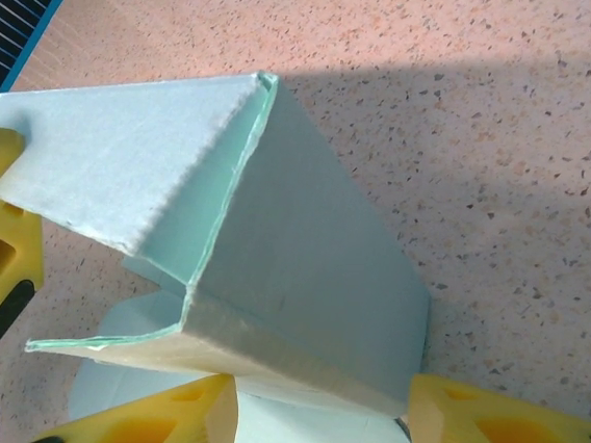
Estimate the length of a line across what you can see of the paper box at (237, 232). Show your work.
True size ~ 10.0 cm
Endpoints: (6, 201), (401, 254)
Size in the image = sqrt((401 - 6)**2 + (254 - 201)**2) = 399 px
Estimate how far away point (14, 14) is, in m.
0.60
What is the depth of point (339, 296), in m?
0.09
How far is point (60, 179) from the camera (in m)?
0.08
